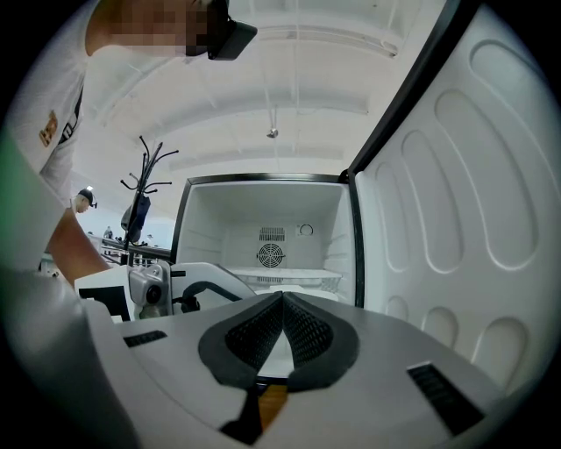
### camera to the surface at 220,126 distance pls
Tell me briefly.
Around 2418 mm.

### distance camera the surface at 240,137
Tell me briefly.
I'd estimate 2753 mm.

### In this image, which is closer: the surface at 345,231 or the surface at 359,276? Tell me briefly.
The surface at 359,276, by the look of it.

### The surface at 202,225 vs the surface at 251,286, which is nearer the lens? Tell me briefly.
The surface at 202,225 is nearer.

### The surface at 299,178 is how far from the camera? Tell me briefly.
293 mm or so.

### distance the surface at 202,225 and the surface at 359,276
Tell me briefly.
Around 401 mm, point to point.

